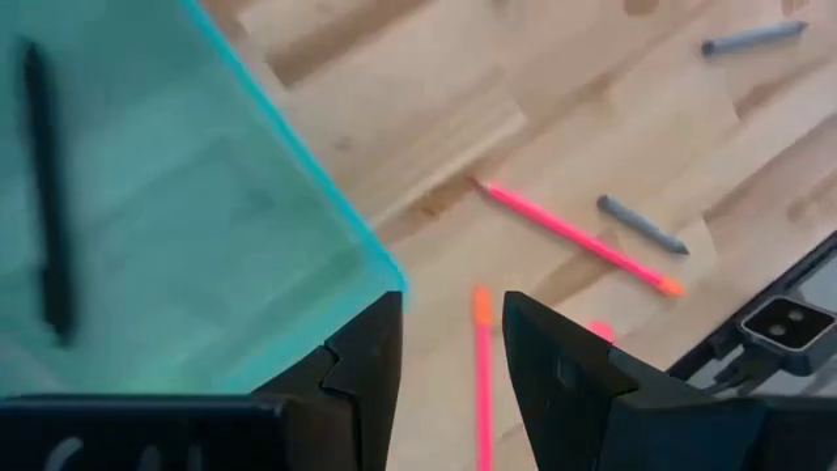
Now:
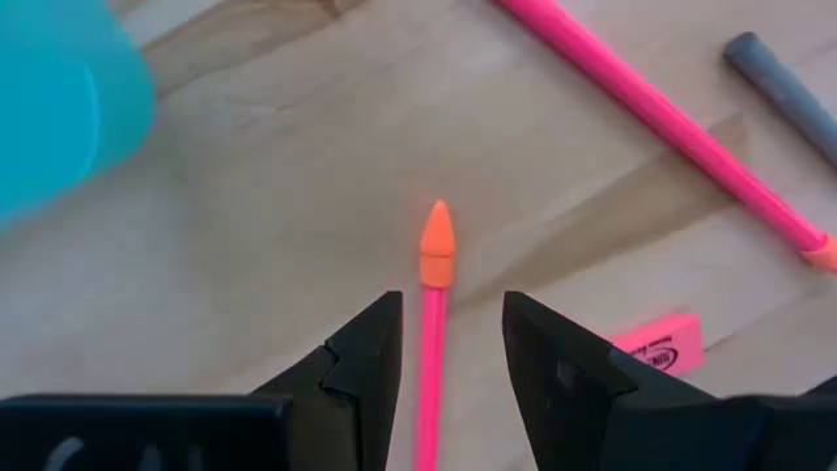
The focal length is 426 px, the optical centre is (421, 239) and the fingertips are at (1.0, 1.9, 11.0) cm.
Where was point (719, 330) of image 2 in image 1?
[623, 330]
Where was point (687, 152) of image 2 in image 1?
[588, 247]
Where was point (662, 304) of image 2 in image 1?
[591, 319]
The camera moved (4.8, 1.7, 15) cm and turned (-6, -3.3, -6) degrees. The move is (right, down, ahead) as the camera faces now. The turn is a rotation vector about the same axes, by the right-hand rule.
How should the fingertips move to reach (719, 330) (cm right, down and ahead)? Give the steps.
Match in image 1: (623, 330)
Lens distortion: small
Without the rotation = (623, 330) rotated by (6, 3.3, 6) degrees = (641, 308)
Shift in x = 641 - 719 = -78 px
Pixels from centre = 641 - 421 = 220 px
Depth = (focal length · move right - pixels from centre · move ahead) / shift = (426 · 4.8 - 220 · 15) / (-78) = (2044.8 - 3300) / (-78) = -1255.2 / (-78) = 16.1 cm
Right of the camera ≈ 11.4 cm
Down from the camera ≈ 3.5 cm
Offset = (right, down, depth) - fingertips = (11.4, 3.5, 16.1) - (1.0, 1.9, 11.0) = (10.4, 1.6, 5.1) cm
Between the fingers? no
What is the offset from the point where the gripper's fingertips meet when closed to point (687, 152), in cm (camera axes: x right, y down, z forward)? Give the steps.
Match in image 1: (588, 247)
Lens distortion: small
Without the rotation = (588, 247) rotated by (6, 3.3, 6) degrees = (618, 221)
Shift in x = 618 - 687 = -69 px
Pixels from centre = 618 - 421 = 197 px
Depth = (focal length · move right - pixels from centre · move ahead) / shift = (426 · 4.8 - 197 · 15) / (-69) = (2044.8 - 2955) / (-69) = -910.2 / (-69) = 13.2 cm
Right of the camera = (x - centre x) · depth / focal length = (687 - 421) · 13.2 / 426 = 8.2 cm
Down from the camera = (y - centre y) · depth / focal length = (152 - 239) · 13.2 / 426 = -2.7 cm
Offset = (right, down, depth) - fingertips = (8.2, -2.7, 13.2) - (1.0, 1.9, 11.0) = (7.2, -4.6, 2.2) cm
Between the fingers? no
